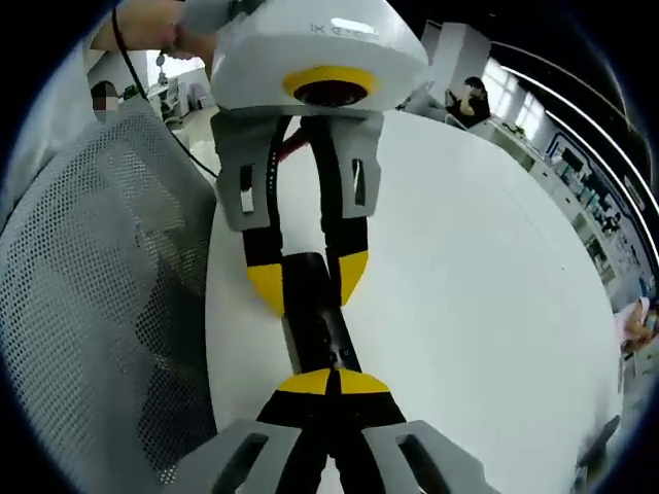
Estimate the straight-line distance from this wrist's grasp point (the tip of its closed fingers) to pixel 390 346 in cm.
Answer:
4.8

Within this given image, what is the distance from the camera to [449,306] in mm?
184

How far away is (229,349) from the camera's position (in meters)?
0.139

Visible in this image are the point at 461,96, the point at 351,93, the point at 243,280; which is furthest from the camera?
the point at 461,96

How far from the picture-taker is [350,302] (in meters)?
0.175

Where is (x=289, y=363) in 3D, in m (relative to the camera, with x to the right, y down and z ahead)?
(-0.029, 0.074, 0.141)

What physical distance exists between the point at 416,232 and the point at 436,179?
15.9 centimetres

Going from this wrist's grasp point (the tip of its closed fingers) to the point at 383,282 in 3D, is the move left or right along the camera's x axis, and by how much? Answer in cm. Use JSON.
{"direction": "right", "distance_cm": 3.6}

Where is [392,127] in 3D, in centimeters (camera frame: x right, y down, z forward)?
(15.7, -33.8, 45.5)

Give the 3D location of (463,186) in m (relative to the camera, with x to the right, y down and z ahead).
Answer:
(0.247, -0.138, 0.330)

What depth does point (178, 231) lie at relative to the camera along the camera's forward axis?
175mm

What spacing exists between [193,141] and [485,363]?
2707 millimetres

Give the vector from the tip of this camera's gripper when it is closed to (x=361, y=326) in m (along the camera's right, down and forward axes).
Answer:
(0.013, -0.004, 0.037)

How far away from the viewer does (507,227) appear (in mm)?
285

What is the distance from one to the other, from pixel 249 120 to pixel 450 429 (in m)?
0.255

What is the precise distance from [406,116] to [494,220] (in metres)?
0.493

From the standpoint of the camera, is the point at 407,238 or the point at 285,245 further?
the point at 407,238

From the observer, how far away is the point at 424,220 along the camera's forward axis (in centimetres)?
24.9

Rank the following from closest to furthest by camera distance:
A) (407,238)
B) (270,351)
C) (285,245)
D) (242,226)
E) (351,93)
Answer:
1. (351,93)
2. (242,226)
3. (270,351)
4. (285,245)
5. (407,238)

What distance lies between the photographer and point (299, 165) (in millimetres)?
283

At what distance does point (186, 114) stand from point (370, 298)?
12.837 ft

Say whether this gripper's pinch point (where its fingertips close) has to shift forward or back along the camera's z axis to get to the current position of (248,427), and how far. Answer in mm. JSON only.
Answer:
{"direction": "back", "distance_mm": 77}

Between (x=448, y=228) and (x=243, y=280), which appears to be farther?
(x=448, y=228)

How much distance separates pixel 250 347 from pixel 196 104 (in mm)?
4027

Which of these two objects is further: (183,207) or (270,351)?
(183,207)

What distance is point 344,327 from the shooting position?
155 mm

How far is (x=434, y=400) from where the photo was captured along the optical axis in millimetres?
132
